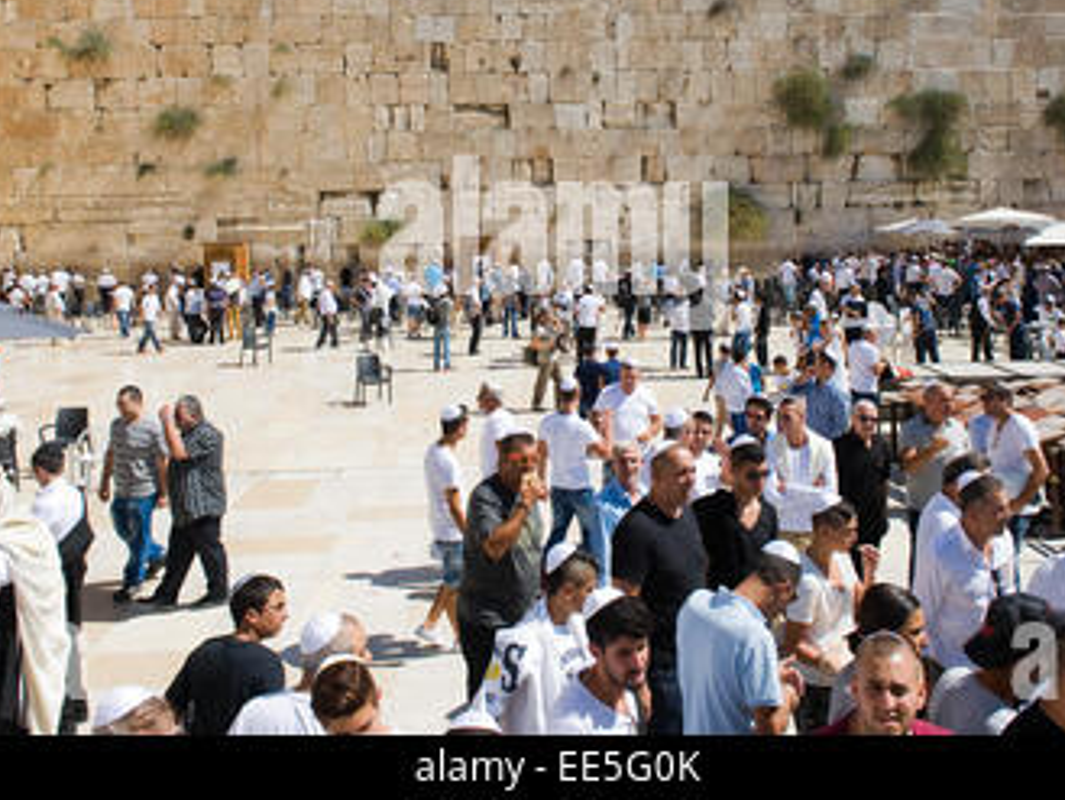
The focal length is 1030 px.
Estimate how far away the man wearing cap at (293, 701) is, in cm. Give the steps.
Edges: (348, 612), (256, 735)
Actual size ≈ 36.8 cm
Apparent size = √((348 - 256)² + (735 - 612)²) = 154 px
Depth = focal length · actual size / apparent size = 1030 · 36.8 / 154 = 246.1 cm
